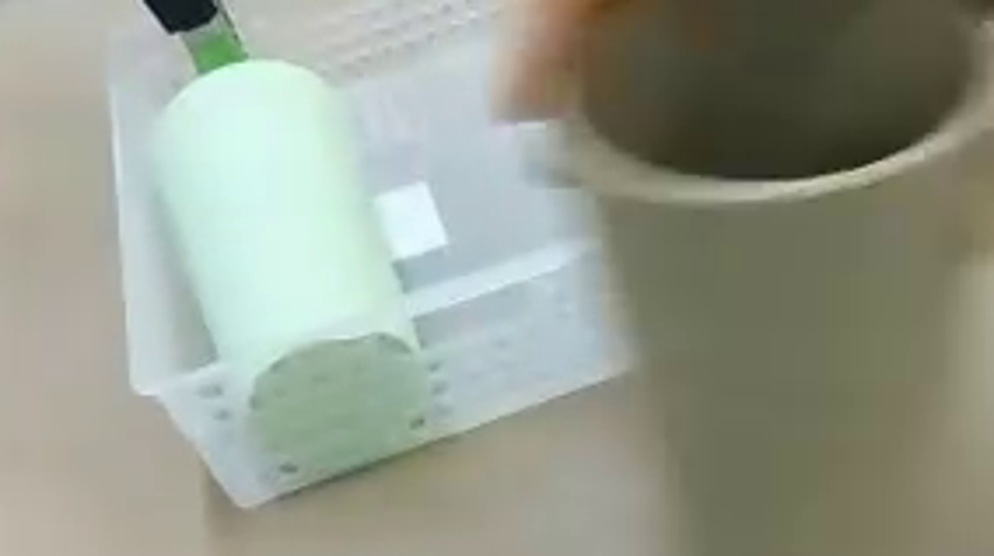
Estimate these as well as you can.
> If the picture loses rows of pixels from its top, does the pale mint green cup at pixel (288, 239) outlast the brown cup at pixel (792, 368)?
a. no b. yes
a
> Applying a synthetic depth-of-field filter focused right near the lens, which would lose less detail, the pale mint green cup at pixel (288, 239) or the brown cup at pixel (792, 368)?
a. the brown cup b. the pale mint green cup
a
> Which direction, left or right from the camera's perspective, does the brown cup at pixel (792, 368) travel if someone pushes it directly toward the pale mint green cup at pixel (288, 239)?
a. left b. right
a
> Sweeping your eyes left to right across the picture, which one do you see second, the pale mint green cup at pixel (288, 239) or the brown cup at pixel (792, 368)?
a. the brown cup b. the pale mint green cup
a
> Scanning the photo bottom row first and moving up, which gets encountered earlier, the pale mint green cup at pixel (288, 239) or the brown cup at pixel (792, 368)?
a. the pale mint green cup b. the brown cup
b
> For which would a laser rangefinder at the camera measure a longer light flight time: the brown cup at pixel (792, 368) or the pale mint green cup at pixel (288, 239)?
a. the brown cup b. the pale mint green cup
b
